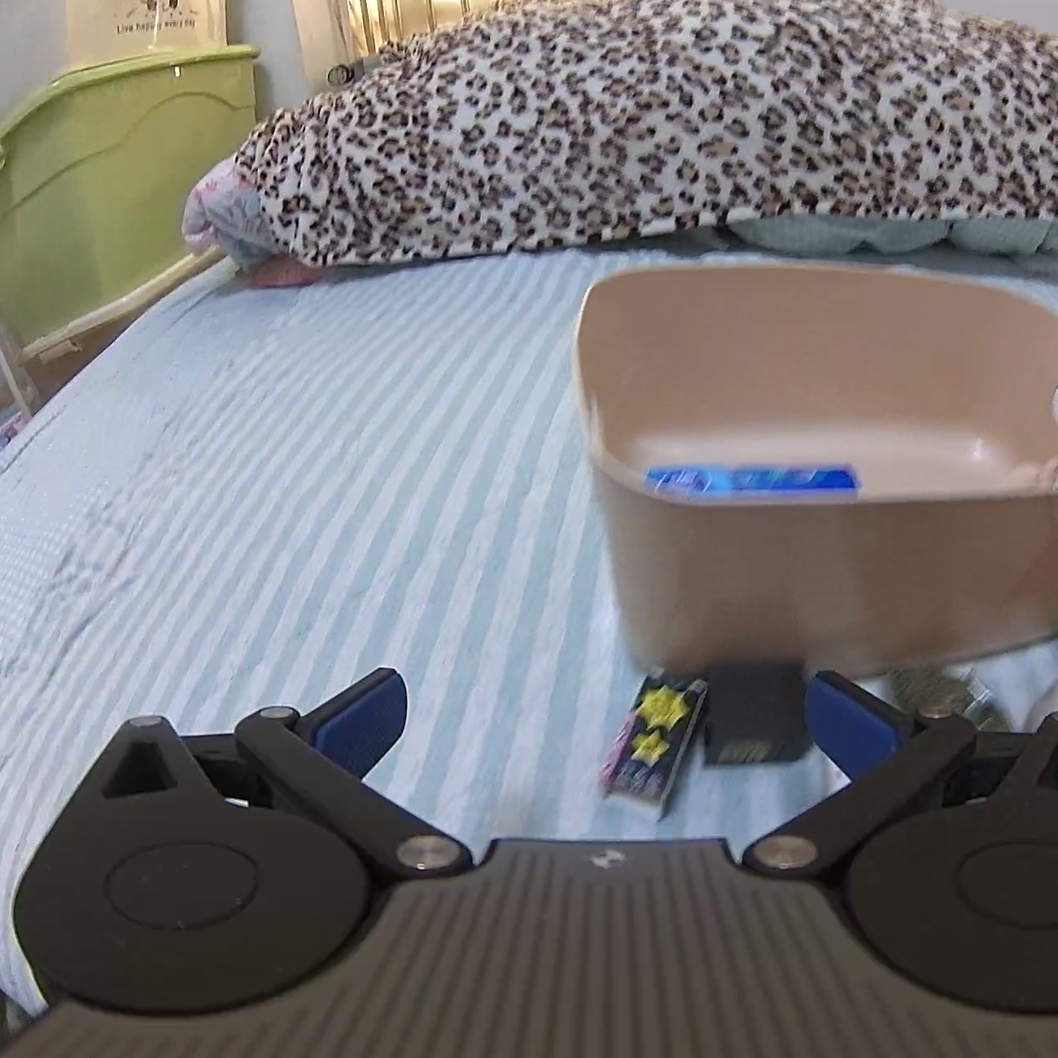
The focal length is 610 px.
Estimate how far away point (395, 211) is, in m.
0.639
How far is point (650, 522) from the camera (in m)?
0.182
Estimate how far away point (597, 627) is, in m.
0.279
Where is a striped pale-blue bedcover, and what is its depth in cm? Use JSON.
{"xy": [321, 456], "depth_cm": 39.2}
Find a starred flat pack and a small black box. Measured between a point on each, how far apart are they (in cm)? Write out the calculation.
Starred flat pack: at (652, 745), depth ≈ 21.0 cm
Small black box: at (754, 714), depth ≈ 21.3 cm
Gap in the image plane ≈ 3.9 cm
Depth gap = 21.3 - 21.0 = 0.3 cm
Total distance = √(gap in the image plane² + depth gap²) = √(3.9² + 0.3²) = 3.9 cm
